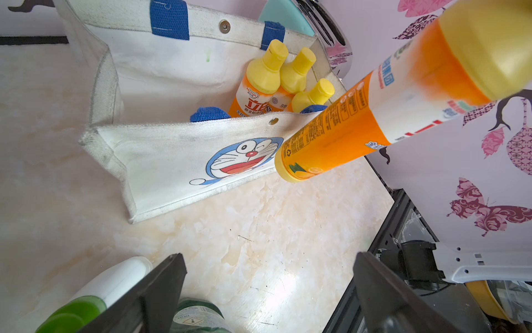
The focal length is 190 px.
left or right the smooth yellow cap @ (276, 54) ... Right.
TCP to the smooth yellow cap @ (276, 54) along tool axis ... 21.2 cm.
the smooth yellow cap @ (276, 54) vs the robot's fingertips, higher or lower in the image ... Higher.
